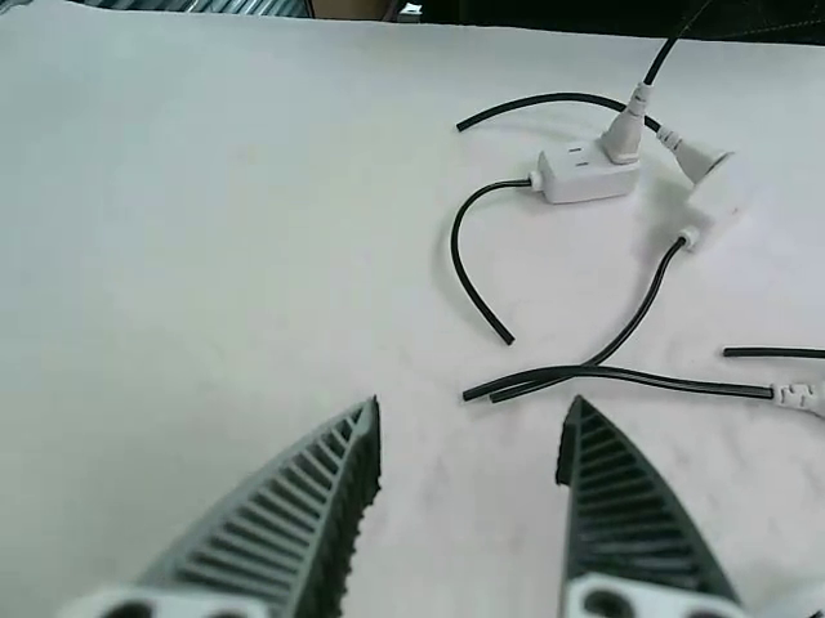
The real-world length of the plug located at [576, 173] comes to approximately 6 cm.
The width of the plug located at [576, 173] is 3 cm.
